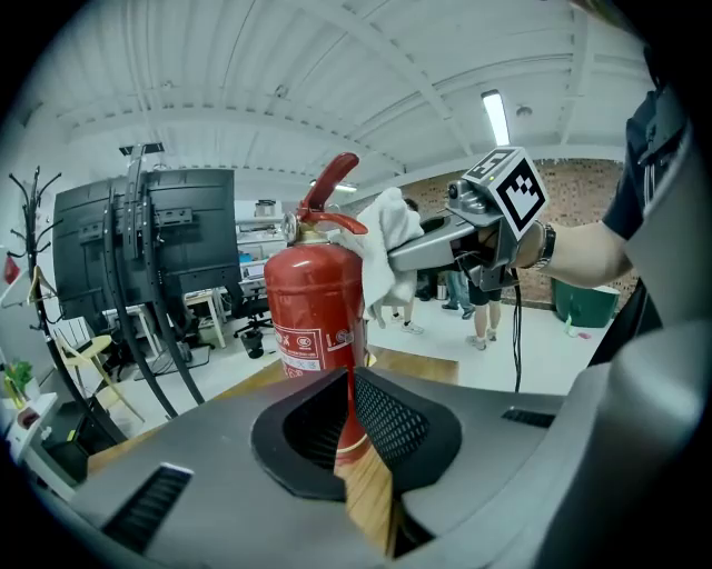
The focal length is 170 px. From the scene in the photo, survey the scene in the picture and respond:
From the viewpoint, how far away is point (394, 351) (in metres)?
0.582

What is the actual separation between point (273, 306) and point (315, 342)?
6.2 centimetres

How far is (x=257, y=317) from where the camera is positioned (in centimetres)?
246.7

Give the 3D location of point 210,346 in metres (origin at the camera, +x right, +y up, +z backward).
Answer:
(-1.843, -0.894, -1.756)

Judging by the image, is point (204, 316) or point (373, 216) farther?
point (204, 316)

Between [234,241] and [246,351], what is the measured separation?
1.592 m

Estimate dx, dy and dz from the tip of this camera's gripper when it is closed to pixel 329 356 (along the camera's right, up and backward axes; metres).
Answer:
(-0.030, -0.031, -0.062)

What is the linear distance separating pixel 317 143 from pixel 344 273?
3111 mm

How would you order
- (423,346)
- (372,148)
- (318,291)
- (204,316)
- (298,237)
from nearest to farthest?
(318,291), (298,237), (423,346), (204,316), (372,148)

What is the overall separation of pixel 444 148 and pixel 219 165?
4.067 m

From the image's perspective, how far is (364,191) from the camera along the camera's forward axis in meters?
4.074

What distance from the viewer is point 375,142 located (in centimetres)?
233.2

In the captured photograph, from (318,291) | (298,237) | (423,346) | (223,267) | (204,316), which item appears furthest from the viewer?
(204,316)

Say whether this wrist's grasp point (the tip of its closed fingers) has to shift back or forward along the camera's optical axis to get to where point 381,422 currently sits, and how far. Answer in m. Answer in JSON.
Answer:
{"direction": "back", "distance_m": 0.041}

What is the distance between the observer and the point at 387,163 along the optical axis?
2895 mm

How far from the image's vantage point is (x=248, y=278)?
106.06 inches

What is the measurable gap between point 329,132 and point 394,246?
2.817 m

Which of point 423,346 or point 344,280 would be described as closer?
point 344,280

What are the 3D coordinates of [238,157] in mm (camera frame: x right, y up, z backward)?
(-1909, 2090, -2178)

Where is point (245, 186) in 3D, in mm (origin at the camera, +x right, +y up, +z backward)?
(-2130, 1891, -2832)

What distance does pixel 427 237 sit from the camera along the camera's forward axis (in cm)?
16.5

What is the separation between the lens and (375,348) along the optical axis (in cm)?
61.8

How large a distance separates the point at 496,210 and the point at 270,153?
3395 millimetres

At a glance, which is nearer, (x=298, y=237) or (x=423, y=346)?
(x=298, y=237)

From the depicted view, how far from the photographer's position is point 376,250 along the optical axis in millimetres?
163

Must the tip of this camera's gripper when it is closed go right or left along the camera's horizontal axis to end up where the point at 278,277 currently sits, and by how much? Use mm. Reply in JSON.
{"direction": "left", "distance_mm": 80}

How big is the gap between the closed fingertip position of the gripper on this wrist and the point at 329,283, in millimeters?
76
